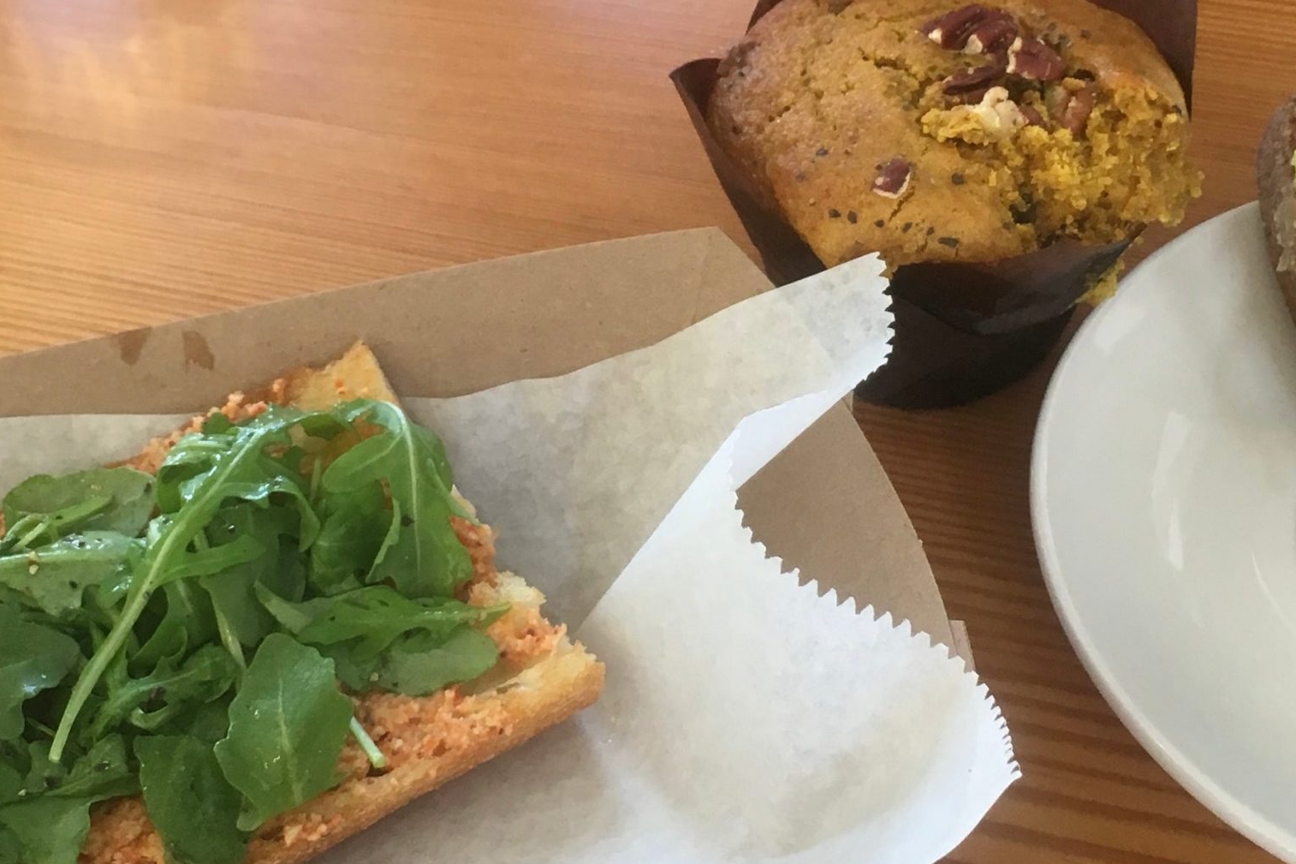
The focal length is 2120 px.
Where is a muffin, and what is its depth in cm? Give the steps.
Position in the image: (954, 116)
Edges: (713, 94), (1186, 139)
Size in pixels = sqrt((1186 - 713)^2 + (139 - 94)^2) = 475 px
True size ≈ 8.2 cm
Depth = focal length * true size / size in pixels = 2120 * 8.2 / 475 = 36.6 cm
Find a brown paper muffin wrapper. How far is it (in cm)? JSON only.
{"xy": [949, 296], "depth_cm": 34.8}
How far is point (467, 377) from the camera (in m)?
0.35
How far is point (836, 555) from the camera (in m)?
0.32
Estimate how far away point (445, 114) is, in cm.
43.3
